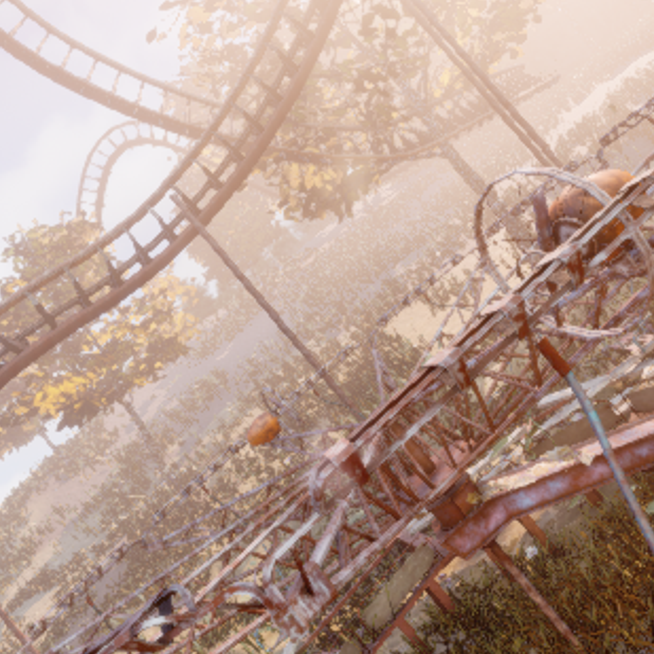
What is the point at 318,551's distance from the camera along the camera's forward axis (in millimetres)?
2951

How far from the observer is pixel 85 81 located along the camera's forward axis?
2182 cm

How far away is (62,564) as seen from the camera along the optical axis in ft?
134

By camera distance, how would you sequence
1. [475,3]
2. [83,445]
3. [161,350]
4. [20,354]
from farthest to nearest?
[83,445] > [161,350] > [475,3] > [20,354]

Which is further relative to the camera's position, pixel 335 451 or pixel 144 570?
pixel 144 570

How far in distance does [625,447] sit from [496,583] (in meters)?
4.47

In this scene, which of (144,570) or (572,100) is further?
(572,100)

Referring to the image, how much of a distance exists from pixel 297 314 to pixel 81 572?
2505cm

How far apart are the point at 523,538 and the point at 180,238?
10539 mm

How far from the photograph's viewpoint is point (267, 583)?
7.69ft

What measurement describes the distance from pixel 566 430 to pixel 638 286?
7.06 metres

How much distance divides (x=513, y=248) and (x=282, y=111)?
1547 centimetres

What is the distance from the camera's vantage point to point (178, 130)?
24.4 meters

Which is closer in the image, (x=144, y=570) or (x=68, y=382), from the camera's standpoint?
(x=144, y=570)

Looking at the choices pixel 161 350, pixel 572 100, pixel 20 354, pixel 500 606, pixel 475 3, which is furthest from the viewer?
pixel 572 100

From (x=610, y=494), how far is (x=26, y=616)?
36755 mm

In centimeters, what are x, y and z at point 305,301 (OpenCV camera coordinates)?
(-162, -205, 5245)

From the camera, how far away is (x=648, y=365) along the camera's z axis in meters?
10.7

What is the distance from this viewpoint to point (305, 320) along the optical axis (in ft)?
164

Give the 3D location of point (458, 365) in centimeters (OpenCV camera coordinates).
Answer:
(46, 13, 238)

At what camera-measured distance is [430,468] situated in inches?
284

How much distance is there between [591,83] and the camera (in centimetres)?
5195

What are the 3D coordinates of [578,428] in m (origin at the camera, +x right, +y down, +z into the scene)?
(3.71, 1.48, 9.96)
